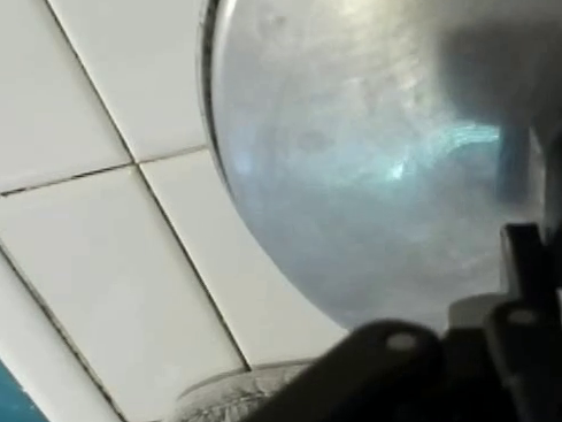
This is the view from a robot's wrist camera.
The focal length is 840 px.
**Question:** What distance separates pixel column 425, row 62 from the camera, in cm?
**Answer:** 16.1

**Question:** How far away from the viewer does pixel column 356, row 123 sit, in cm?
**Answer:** 17.3

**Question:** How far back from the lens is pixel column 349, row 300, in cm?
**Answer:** 20.4

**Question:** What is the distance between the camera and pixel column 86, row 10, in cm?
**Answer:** 24.7

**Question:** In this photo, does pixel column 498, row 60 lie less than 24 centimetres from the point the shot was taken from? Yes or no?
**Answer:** Yes

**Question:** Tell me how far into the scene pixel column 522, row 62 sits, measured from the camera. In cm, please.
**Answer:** 15.7

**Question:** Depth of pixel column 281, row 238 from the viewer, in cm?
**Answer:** 19.6

